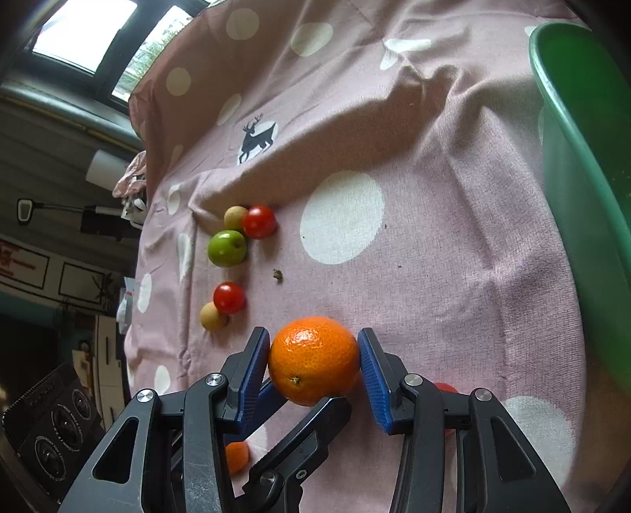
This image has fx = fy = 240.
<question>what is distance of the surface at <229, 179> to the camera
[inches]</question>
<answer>8.6 in</answer>
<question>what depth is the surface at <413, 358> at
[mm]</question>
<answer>111 mm</answer>
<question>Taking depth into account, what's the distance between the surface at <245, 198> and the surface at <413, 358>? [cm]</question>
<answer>18.9 cm</answer>
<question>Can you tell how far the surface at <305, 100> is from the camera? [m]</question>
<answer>0.233 m</answer>
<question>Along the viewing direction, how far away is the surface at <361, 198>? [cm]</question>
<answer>16.2 cm</answer>
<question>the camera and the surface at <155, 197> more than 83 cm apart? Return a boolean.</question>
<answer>False</answer>
